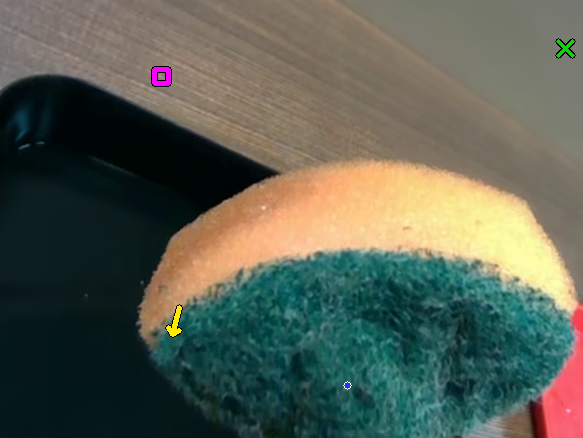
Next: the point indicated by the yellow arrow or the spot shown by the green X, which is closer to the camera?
The point indicated by the yellow arrow

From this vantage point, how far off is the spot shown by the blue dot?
69 mm

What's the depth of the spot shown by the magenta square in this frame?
302 mm

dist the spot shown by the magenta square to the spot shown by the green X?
355 mm

